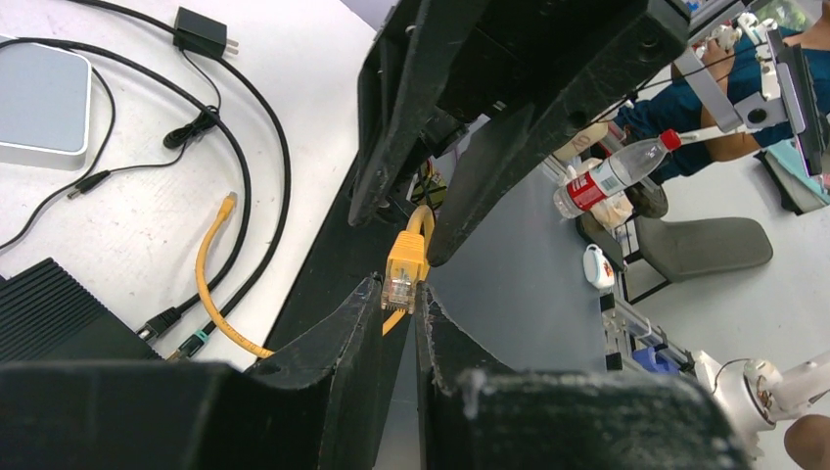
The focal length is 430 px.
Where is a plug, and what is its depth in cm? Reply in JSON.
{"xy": [200, 36], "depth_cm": 43.5}
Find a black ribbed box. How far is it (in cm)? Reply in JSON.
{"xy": [59, 325], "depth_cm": 26.5}
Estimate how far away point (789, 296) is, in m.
1.970
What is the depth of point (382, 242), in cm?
49.8
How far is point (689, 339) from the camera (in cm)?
219.9
